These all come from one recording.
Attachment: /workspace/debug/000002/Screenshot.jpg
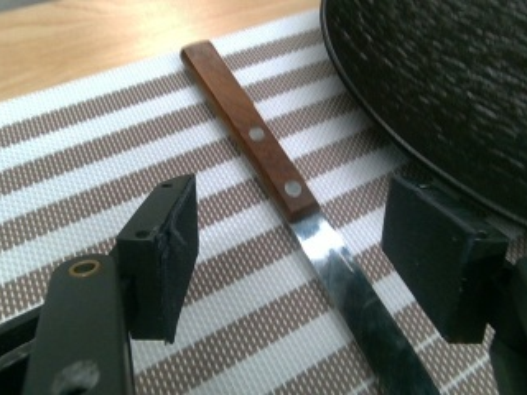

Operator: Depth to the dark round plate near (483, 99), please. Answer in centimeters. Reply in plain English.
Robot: It's 15.9 centimetres away.
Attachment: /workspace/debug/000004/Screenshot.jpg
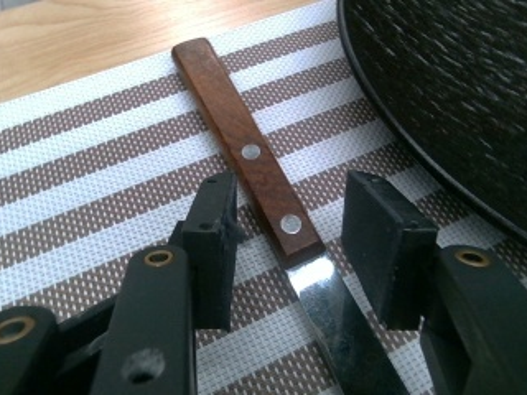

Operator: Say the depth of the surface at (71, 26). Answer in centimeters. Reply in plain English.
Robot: 19.6 centimetres or so.
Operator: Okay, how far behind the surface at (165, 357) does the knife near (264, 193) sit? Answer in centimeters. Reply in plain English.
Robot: Roughly 6.0 centimetres farther from the camera.
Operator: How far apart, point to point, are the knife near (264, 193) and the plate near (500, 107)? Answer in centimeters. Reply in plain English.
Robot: Estimated: 8.6 centimetres.
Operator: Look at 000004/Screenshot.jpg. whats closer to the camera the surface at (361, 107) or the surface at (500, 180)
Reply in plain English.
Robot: Looks like the surface at (500, 180).
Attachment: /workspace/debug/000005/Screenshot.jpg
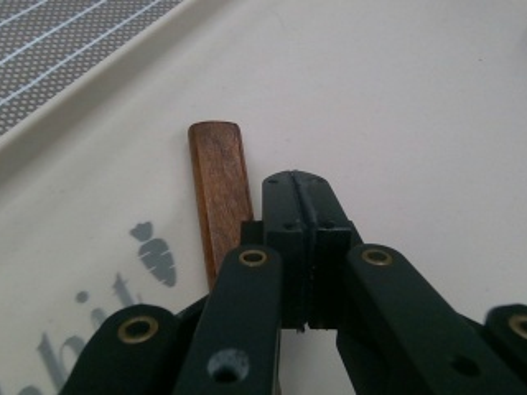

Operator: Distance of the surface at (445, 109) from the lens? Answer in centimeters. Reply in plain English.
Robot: It's 15.6 centimetres away.
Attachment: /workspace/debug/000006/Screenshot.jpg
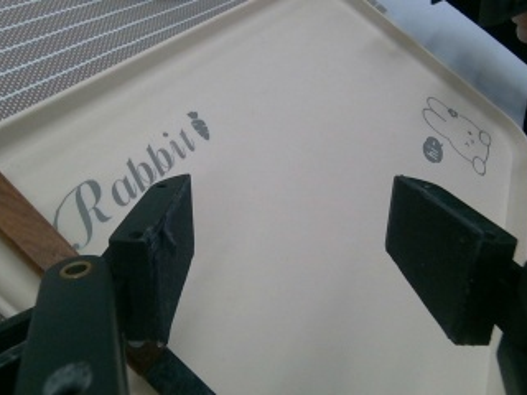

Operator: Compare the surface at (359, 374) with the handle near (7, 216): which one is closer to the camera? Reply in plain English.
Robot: The handle near (7, 216) is in front.
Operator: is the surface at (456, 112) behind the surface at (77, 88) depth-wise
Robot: Yes.
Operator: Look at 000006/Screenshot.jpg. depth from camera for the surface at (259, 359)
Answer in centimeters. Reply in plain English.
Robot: Roughly 15.1 centimetres from the viewpoint.
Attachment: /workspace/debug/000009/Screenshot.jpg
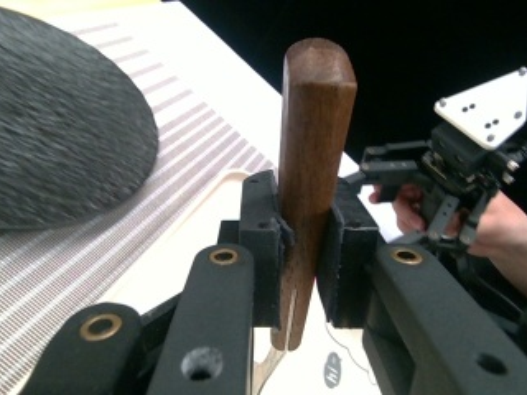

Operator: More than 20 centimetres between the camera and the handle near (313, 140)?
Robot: No.
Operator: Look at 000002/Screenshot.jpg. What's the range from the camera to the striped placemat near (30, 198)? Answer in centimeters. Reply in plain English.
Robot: The depth is 12.9 centimetres.
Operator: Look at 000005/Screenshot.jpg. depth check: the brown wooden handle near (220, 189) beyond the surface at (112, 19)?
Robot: No.
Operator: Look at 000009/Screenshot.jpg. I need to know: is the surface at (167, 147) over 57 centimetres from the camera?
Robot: No.
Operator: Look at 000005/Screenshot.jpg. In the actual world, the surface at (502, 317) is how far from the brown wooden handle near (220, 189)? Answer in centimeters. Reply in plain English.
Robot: Straight line: 7.4 centimetres.
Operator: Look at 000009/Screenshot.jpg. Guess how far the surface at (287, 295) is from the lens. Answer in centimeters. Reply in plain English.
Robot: Depth: 10.1 centimetres.
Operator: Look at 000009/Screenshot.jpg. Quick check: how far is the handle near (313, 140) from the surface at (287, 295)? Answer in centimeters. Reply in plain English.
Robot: 4.6 centimetres or so.
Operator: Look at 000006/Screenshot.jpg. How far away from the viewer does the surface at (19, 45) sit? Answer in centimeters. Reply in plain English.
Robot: I'd say 18.1 centimetres.
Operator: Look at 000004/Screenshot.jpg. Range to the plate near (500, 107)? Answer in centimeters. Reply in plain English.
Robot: 12.1 centimetres.
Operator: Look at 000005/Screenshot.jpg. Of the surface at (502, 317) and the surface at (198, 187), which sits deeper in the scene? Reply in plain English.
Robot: The surface at (198, 187).
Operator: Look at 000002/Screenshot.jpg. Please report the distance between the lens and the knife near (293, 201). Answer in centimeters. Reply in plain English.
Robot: The depth is 12.5 centimetres.
